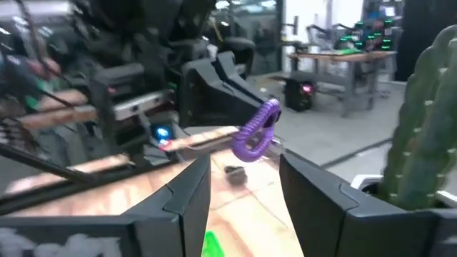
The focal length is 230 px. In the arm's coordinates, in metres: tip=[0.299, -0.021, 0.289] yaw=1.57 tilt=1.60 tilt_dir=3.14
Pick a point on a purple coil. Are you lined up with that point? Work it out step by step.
Purple coil: at (246, 154)
Going straight down, the gripper lands: below the image
Gap right in the image ~ 0.000 m
Gap up in the image ~ 0.053 m
Image right, in the arm's axes = (cos(yaw), sin(yaw)) = (cos(1.57), sin(1.57)) = (0.001, 1.000)
Image up, in the arm's axes = (-sin(yaw), cos(yaw)) = (-1.000, 0.001)
Move = gap right * image right + gap up * image up = 0.000 * (0.001, 1.000) + 0.053 * (-1.000, 0.001) = (-0.053, 0.000) m
Target = tip + move = (0.299, -0.021) + (-0.053, 0.000) = (0.246, -0.021) m
Distance to move = sqrt((-0.053)**2 + 0.000**2) = 0.053 m
Lined up (within 0.02 m)? 0.053 >= 0.02, so no
